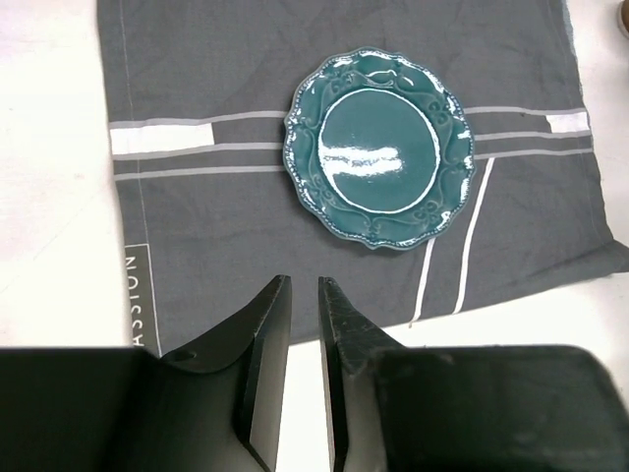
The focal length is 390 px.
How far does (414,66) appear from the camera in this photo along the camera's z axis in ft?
1.32

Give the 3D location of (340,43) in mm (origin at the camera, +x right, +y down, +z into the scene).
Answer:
(24, -205, 397)

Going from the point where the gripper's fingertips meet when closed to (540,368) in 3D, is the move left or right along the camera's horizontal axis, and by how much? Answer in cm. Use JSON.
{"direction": "right", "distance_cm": 2.5}

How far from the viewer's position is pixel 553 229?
1.453 ft

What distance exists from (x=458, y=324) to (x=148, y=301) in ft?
1.00

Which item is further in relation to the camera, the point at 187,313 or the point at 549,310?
the point at 549,310

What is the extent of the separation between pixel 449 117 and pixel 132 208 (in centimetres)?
32.9

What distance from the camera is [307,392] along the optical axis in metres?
0.36

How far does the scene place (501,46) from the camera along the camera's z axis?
449mm

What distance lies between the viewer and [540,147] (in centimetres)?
44.8

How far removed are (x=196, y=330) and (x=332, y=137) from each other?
225 millimetres

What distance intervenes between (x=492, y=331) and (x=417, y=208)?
160mm

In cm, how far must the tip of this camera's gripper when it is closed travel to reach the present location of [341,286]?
23.0

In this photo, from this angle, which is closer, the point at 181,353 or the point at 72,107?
the point at 181,353

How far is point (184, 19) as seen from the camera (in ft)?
1.18

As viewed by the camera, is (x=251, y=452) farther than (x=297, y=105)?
No

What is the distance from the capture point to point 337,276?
37.6cm

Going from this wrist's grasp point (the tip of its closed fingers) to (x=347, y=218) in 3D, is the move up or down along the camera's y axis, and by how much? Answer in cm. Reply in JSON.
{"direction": "up", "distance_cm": 3.8}

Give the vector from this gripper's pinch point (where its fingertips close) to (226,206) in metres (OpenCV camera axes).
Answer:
(-0.077, -0.048, 0.202)

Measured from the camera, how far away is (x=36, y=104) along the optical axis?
0.33 m

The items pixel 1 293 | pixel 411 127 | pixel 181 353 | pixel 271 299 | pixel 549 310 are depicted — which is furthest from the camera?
pixel 549 310

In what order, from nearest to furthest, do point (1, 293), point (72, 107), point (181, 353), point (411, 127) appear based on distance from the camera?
point (181, 353), point (1, 293), point (72, 107), point (411, 127)

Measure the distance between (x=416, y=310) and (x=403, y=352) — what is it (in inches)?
14.73

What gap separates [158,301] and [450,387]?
33.7 centimetres

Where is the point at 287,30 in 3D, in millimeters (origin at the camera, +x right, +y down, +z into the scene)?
(-30, -212, 384)

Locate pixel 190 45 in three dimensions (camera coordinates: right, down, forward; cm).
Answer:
(-11.9, -18.4, 35.8)

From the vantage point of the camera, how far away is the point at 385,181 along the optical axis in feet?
1.29
